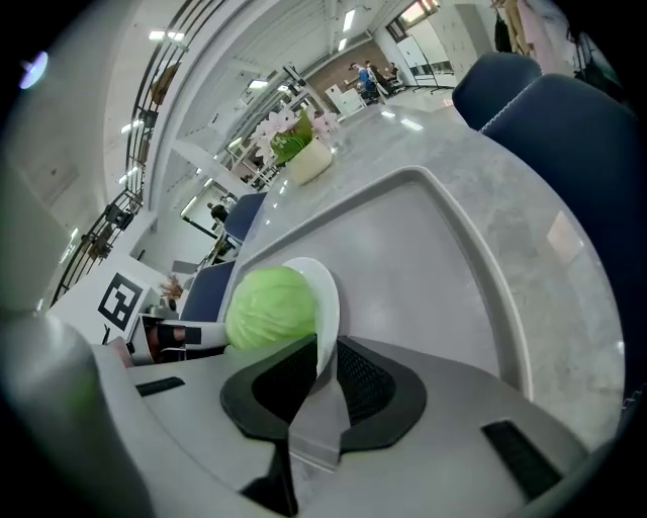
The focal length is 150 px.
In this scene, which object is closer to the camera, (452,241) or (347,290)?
(452,241)

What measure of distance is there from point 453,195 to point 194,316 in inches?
27.36

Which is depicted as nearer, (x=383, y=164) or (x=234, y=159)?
(x=383, y=164)

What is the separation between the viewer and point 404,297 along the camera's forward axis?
0.11 metres

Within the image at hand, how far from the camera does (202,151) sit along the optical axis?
1844mm

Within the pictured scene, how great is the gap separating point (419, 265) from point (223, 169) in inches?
125.70

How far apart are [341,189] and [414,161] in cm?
13.6

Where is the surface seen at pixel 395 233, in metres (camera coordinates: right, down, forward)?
(0.070, -0.029, 0.142)

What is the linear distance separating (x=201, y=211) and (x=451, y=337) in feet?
21.77

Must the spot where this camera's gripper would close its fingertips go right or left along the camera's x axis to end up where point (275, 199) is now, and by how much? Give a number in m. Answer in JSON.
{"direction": "left", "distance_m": 0.184}

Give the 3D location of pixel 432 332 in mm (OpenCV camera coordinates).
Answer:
(75, 49, 89)

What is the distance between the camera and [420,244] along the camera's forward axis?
122mm

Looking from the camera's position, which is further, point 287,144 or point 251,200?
point 251,200

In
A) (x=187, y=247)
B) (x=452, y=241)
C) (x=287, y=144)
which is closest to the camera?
(x=452, y=241)

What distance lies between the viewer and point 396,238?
0.455 feet

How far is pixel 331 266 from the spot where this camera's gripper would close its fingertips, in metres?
0.09

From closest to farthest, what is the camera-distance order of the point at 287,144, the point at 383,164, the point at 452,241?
the point at 452,241 → the point at 383,164 → the point at 287,144

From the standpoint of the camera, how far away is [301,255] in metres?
0.22

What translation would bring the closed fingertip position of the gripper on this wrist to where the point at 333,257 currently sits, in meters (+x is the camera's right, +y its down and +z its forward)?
(0.016, -0.059, 0.074)

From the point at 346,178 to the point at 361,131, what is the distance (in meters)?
0.28

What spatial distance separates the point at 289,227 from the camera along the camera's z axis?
0.33m

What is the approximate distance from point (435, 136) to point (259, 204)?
30.53 inches

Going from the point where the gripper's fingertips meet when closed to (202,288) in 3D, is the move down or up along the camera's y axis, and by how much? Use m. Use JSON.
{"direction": "down", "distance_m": 0.046}

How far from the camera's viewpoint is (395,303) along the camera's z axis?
0.12 metres

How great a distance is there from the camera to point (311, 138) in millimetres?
333

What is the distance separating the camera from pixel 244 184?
2416 mm

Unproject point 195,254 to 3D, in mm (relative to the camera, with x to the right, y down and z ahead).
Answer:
(-4299, -256, 4155)
